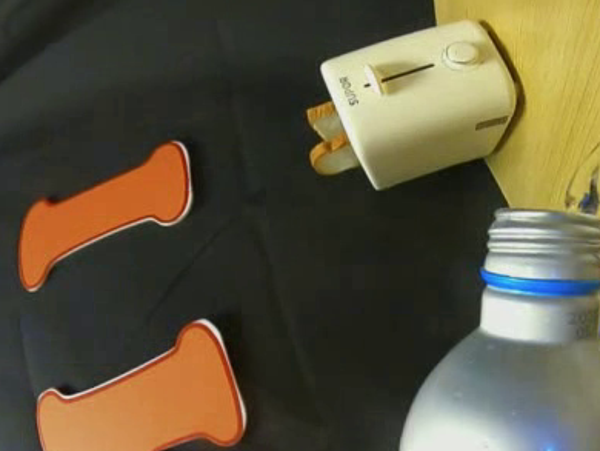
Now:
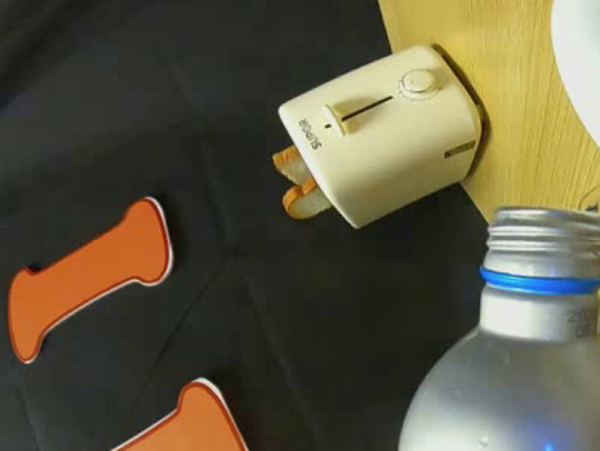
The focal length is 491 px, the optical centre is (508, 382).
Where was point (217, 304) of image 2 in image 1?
[229, 248]
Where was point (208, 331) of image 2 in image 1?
[216, 275]
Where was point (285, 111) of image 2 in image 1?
[327, 67]
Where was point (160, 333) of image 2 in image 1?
[168, 272]
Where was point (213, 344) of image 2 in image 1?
[219, 287]
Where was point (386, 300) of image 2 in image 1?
[398, 264]
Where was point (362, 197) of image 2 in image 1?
[388, 160]
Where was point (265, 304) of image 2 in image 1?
[277, 255]
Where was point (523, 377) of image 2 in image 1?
moved
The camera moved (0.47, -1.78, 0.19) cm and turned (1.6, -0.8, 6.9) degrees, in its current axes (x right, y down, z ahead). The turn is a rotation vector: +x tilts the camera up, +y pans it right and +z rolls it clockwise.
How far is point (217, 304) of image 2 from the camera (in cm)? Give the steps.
In image 1: (229, 248)
Lens distortion: too large to triangulate
Depth: about 52.7 cm
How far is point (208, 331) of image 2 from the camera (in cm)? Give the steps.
In image 1: (216, 275)
Lens distortion: too large to triangulate
Depth: about 51.8 cm
